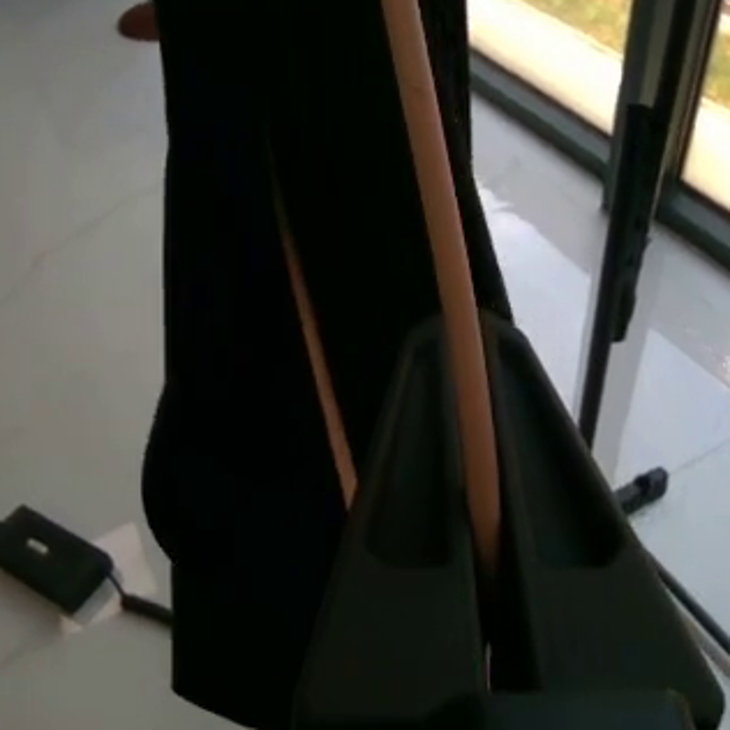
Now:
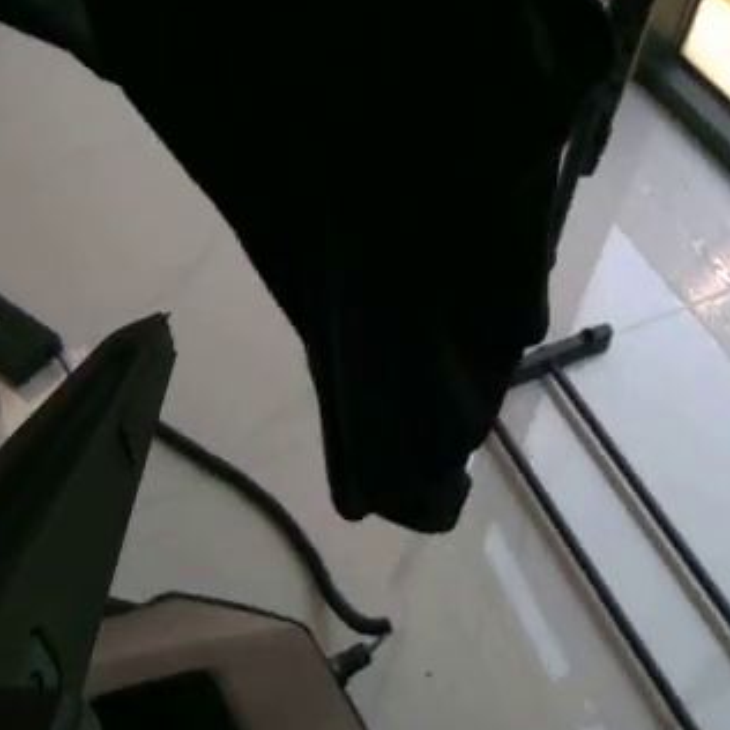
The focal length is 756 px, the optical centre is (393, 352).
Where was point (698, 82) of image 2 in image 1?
[702, 202]
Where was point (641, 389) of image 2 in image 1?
[707, 530]
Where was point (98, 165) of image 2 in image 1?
[129, 371]
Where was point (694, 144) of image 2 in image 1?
[706, 260]
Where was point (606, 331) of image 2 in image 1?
[661, 474]
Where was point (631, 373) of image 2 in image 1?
[695, 514]
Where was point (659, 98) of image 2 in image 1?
[669, 225]
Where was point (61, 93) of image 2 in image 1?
[87, 306]
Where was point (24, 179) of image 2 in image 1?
[60, 396]
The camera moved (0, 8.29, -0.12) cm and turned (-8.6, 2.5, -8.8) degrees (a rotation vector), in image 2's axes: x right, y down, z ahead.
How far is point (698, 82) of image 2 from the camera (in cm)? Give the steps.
In image 1: (702, 202)
Lens distortion: small
With the camera's turn undone = (702, 202) rotated by (8.6, -2.5, 8.8) degrees = (703, 132)
Parallax in y = 132 - 82 = 50 px
Pixels from centre = 132 - 352 = -220 px
Depth = (focal length × move down - pixels from centre × move ahead) / parallax = (756 × 8.29 - (-220) × (-0.12)) / 50 = (6267.24 - 26.4) / 50 = 6240.84 / 50 = 124.8 cm
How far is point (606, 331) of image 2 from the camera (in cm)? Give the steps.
In image 1: (661, 474)
Lens distortion: small
With the camera's turn undone = (661, 474) rotated by (8.6, -2.5, 8.8) degrees = (608, 395)
Parallax in y = 395 - 331 = 64 px
Pixels from centre = 395 - 352 = 43 px
Depth = (focal length × move down - pixels from centre × move ahead) / parallax = (756 × 8.29 - 43 × (-0.12)) / 64 = (6267.24 - (-5.16)) / 64 = 6272.4 / 64 = 98.0 cm
